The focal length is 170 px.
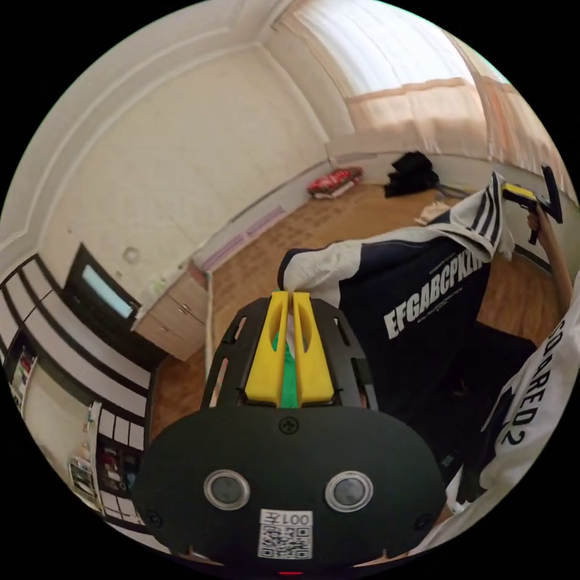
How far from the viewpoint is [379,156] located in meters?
1.294

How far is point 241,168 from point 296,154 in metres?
0.750

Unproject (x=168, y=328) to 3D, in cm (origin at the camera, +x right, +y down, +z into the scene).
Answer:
(-148.5, 39.6, 169.9)

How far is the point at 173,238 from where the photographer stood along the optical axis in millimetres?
1664

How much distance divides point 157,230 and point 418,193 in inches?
104.23

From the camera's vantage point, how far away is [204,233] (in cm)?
181.2

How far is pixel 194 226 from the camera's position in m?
1.718

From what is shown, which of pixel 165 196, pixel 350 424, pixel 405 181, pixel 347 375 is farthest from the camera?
pixel 165 196

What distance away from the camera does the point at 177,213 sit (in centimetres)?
154.8

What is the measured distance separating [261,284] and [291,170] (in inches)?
64.88

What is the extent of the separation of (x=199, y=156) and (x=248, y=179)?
2.098 ft

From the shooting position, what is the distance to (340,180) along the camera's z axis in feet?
5.358

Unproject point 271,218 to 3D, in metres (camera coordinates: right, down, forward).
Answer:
(-0.275, -0.987, 2.057)

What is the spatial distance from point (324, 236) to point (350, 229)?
8.40 inches

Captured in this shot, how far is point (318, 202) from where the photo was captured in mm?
1836

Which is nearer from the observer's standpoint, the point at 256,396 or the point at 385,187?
the point at 256,396

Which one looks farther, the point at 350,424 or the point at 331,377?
the point at 331,377

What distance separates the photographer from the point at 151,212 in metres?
1.387

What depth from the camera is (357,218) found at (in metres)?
1.207

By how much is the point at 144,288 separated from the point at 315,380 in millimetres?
2572

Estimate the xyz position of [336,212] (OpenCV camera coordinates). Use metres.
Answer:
(0.403, -0.753, 1.430)

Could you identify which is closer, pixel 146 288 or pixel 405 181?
pixel 405 181

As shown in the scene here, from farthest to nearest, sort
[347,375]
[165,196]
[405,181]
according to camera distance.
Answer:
1. [165,196]
2. [405,181]
3. [347,375]
